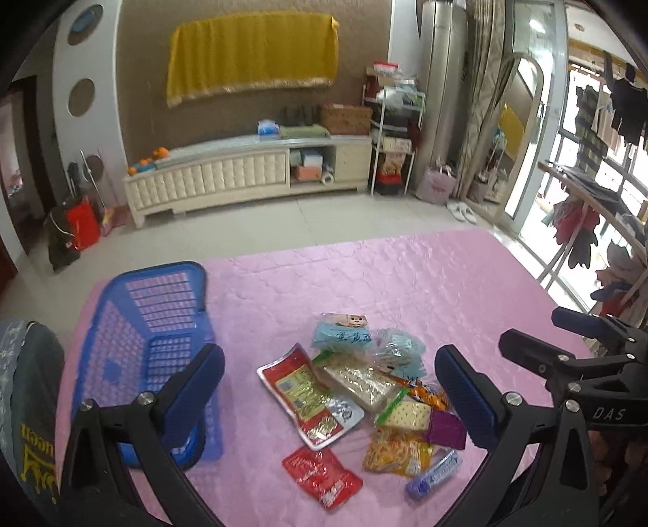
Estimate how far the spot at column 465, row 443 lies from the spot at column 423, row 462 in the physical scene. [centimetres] ~5.2 centimetres
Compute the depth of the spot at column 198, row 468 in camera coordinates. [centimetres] ~17.6 centimetres
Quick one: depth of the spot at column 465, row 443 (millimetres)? ~195 millimetres
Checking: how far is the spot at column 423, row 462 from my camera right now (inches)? ~7.6 inches
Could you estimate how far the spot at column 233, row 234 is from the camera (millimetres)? ~1106 millimetres
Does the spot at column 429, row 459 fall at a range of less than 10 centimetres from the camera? no
